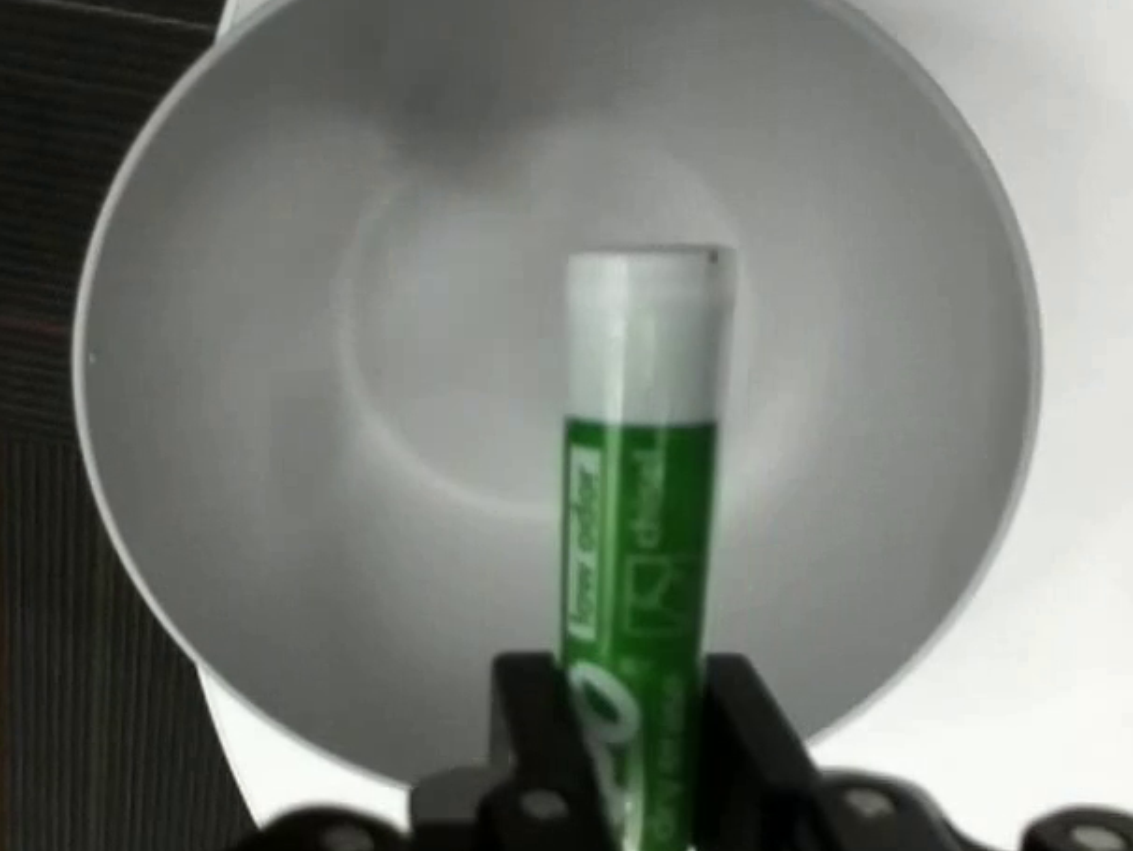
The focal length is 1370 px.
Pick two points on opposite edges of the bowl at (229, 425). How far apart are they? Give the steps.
Actual span: about 18.0 cm
Opposite edges: (76, 394), (1032, 281)
Span in the image = sqrt((1032 - 76)^2 + (394 - 281)^2) = 963 px
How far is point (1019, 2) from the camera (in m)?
0.266
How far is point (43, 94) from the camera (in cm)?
103.3
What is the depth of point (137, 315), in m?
0.286
